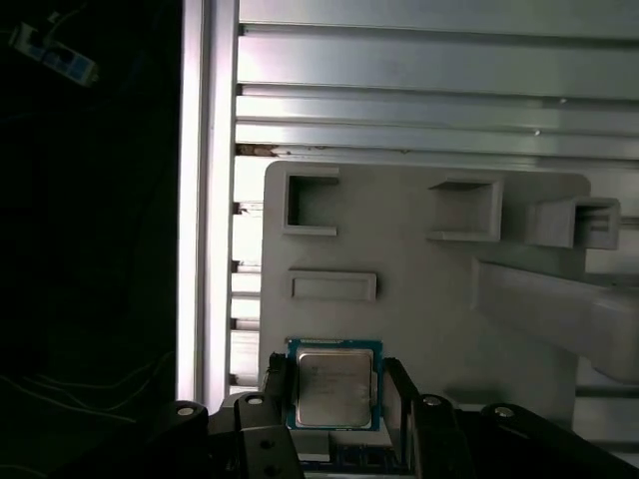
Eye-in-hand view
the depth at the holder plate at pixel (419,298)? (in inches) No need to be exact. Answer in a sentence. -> Seen from the camera, the holder plate at pixel (419,298) lies at a depth of 10 in.
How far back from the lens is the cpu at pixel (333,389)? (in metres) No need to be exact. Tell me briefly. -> The cpu at pixel (333,389) sits 0.15 m from the camera.
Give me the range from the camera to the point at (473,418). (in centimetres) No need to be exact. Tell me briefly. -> The point at (473,418) is at a depth of 11 cm.
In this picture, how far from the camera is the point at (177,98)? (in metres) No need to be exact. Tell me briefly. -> The point at (177,98) sits 1.08 m from the camera.
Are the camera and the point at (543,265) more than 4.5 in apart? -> Yep
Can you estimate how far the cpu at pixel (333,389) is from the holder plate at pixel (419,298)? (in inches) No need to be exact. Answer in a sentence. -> The distance of the holder plate at pixel (419,298) from the cpu at pixel (333,389) is about 5 in.
